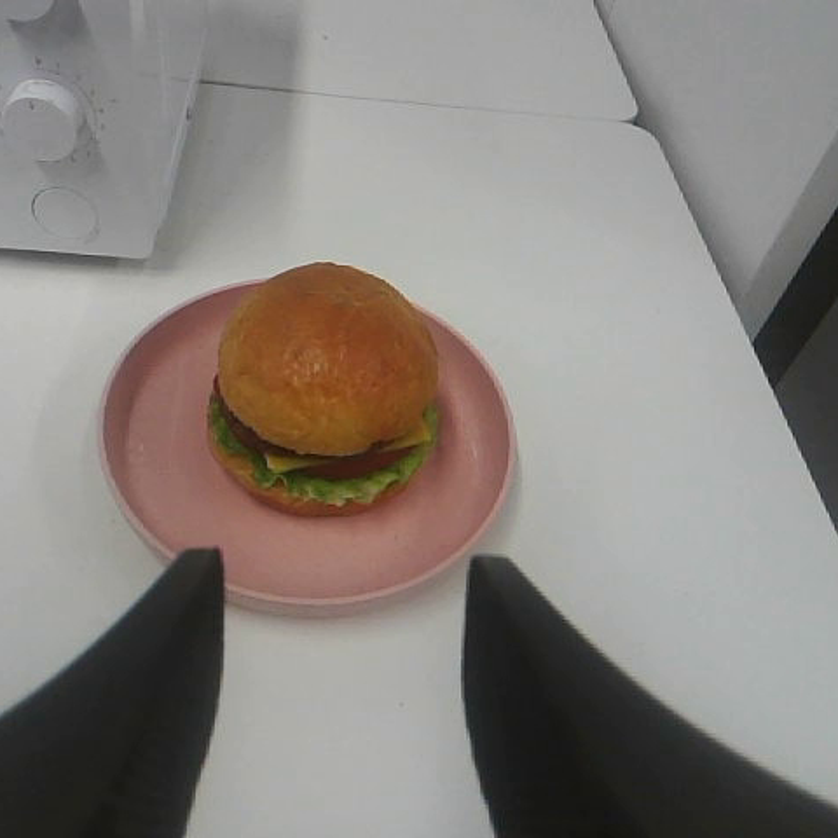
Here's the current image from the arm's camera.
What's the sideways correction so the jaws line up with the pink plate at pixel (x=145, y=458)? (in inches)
3.8 left
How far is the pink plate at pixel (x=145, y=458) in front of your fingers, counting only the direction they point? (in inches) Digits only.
11.4
